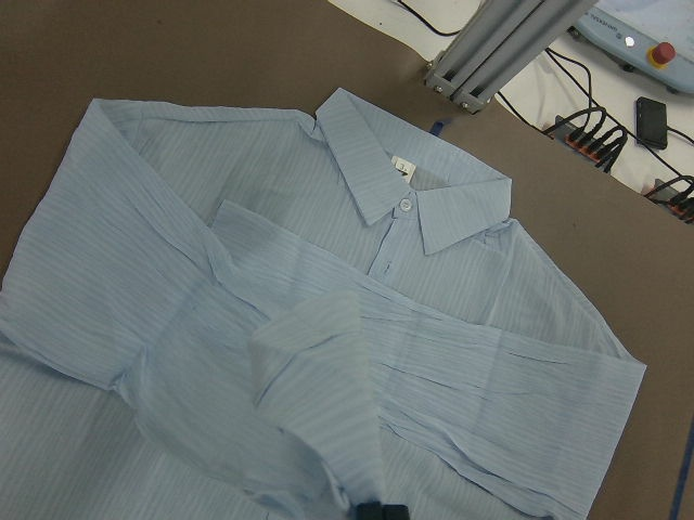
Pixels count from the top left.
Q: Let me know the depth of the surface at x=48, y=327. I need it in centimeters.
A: approx. 38.6 centimeters
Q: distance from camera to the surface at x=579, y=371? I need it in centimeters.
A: approx. 50.8 centimeters
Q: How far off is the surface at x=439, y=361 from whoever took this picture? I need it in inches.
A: approx. 18.5 inches
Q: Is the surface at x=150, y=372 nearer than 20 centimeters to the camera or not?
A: no
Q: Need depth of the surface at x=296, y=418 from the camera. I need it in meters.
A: approx. 0.199 meters
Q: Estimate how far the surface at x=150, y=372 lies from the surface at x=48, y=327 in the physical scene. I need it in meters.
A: approx. 0.083 meters
